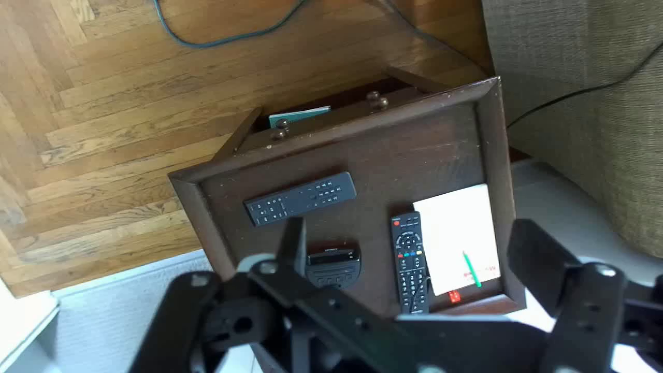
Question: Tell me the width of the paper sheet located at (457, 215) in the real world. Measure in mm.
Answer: Just about 122 mm.

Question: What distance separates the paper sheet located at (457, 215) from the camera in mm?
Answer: I'd estimate 646 mm.

